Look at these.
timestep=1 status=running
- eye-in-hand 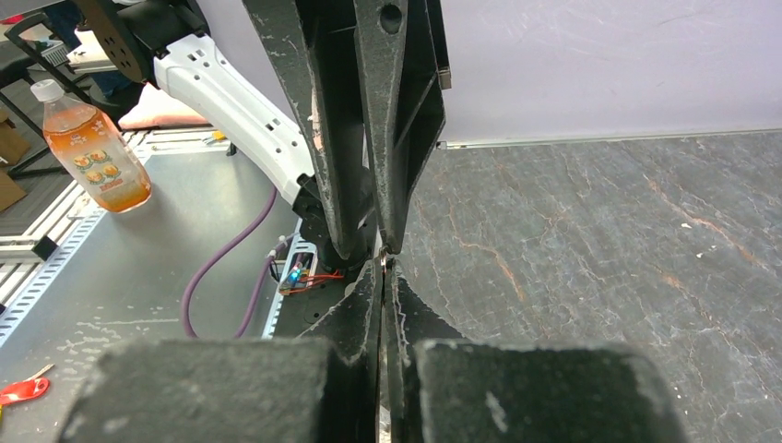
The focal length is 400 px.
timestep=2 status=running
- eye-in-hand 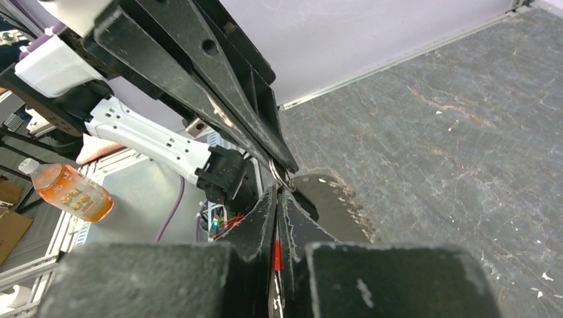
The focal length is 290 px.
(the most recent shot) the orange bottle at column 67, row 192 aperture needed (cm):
9.1
